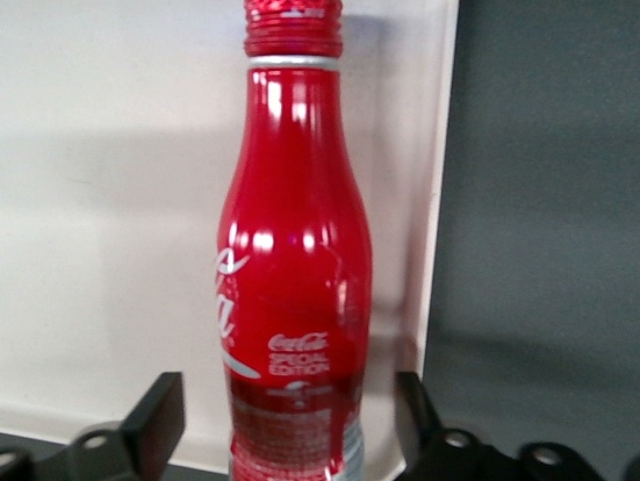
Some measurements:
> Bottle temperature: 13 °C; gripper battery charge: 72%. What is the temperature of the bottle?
The bottle's temperature is 13 °C.
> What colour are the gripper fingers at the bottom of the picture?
Black.
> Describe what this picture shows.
A red Coca-Cola special edition bottle lies between two black gripper fingers, in front of a white tray-like surface with a dark grey area to the right.
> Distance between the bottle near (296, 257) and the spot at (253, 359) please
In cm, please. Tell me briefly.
About 3.5 centimetres apart.
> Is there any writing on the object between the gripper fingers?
Yes, there is.
